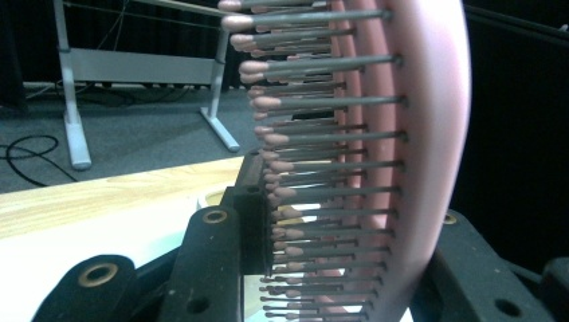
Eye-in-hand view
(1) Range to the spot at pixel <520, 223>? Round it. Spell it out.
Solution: thirty-six inches
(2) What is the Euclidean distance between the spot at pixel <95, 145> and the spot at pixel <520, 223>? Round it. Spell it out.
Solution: sixty-nine inches
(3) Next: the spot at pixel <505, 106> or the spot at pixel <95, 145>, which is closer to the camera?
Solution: the spot at pixel <505, 106>
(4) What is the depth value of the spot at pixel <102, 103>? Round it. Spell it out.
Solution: sixty-seven inches
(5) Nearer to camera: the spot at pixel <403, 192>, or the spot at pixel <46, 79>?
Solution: the spot at pixel <403, 192>
